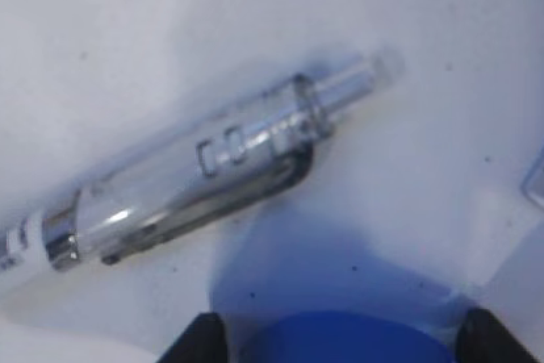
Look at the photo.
range to the pen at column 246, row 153 from gripper tips: 1.7 inches
